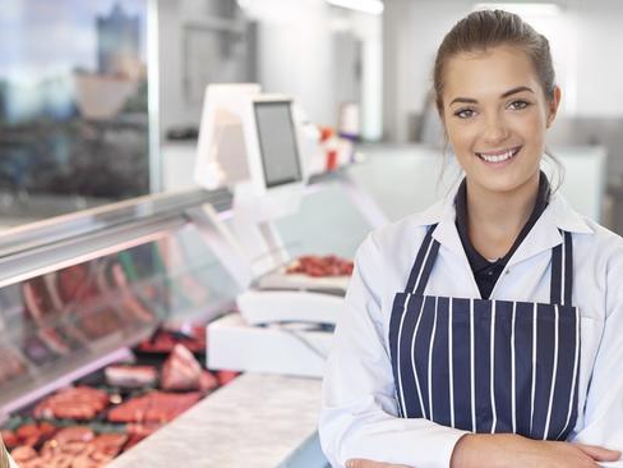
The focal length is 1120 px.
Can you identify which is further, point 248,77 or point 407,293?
point 248,77

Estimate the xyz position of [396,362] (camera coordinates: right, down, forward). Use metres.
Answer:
(0.14, 0.22, 1.88)

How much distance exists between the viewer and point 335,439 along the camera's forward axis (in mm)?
1884

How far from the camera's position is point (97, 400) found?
2.92m

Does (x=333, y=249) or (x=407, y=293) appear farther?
(x=333, y=249)

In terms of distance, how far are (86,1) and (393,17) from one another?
2472 millimetres

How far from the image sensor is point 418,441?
1775mm

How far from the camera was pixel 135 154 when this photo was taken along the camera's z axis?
29.3ft

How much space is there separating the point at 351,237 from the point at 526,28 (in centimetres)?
257

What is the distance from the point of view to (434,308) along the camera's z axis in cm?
183

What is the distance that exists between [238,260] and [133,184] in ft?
18.9

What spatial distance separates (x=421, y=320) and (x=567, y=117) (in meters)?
8.21

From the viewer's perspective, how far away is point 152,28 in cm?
857

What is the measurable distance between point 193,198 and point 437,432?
209 centimetres

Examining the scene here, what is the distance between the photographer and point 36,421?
2803 mm

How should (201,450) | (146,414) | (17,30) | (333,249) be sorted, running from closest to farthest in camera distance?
(201,450)
(146,414)
(333,249)
(17,30)

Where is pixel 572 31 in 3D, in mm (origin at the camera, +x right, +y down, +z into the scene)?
(2230, -1729, 9510)

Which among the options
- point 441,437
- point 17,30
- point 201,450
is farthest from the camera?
point 17,30

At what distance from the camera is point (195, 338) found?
11.3 ft

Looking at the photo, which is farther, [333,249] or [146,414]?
[333,249]

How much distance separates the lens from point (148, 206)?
351 centimetres

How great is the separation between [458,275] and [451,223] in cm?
9

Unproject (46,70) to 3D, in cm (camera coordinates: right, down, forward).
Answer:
(-200, -123, 855)
